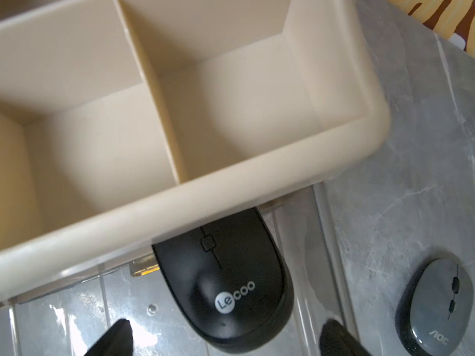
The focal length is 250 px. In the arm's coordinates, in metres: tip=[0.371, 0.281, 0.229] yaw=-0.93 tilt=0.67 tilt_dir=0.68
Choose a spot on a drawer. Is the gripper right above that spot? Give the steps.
Drawer: pixel (83, 316)
Spot straight below the gripper: (227, 316)
Gap right in the picture ~ -0.176 m
Gap up in the picture ~ -0.051 m
Picture right, in the arm's axes = (cos(yaw), sin(yaw)) = (cos(-0.93), sin(-0.93)) = (0.598, -0.802)
Picture up, in the arm's axes = (-sin(yaw), cos(yaw)) = (0.802, 0.598)
Move = gap right * picture right + gap up * picture up = -0.176 * (0.598, -0.802) + (-0.051) * (0.802, 0.598) = (-0.146, 0.111) m
Goal = tip + move = (0.371, 0.281) + (-0.146, 0.111) = (0.225, 0.392) m
Distance to move = sqrt((-0.146)**2 + 0.111**2) = 0.183 m
Lined up (within 0.02 m)? 0.183 >= 0.02, so no
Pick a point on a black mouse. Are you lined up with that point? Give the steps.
Black mouse: pixel (228, 289)
Spot straight below the gripper: (227, 316)
Gap right in the picture ~ 0.000 m
Gap up in the picture ~ 0.012 m
Picture right, in the arm's axes = (cos(yaw), sin(yaw)) = (cos(-0.93), sin(-0.93)) = (0.598, -0.802)
Picture up, in the arm's axes = (-sin(yaw), cos(yaw)) = (0.802, 0.598)
Move = gap right * picture right + gap up * picture up = 0.000 * (0.598, -0.802) + 0.012 * (0.802, 0.598) = (0.010, 0.007) m
Goal = tip + move = (0.371, 0.281) + (0.010, 0.007) = (0.381, 0.288) m
Distance to move = sqrt(0.010**2 + 0.007**2) = 0.012 m
Lined up (within 0.02 m)? 0.012 < 0.02, so yes
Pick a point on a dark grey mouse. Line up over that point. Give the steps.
Dark grey mouse: pixel (435, 308)
Spot straight below the gripper: (227, 316)
Gap right in the picture ~ 0.215 m
Gap up in the picture ~ -0.027 m, after correcting for the viewing angle (in raw pixels, the point is above the landing spot)
Picture right, in the arm's axes = (cos(yaw), sin(yaw)) = (cos(-0.93), sin(-0.93)) = (0.598, -0.802)
Picture up, in the arm's axes = (-sin(yaw), cos(yaw)) = (0.802, 0.598)
Move = gap right * picture right + gap up * picture up = 0.215 * (0.598, -0.802) + (-0.027) * (0.802, 0.598) = (0.107, -0.189) m
Goal = tip + move = (0.371, 0.281) + (0.107, -0.189) = (0.478, 0.092) m
Distance to move = sqrt(0.107**2 + (-0.189)**2) = 0.217 m
Lined up to begin with (within 0.02 m)? 0.217 >= 0.02, so no
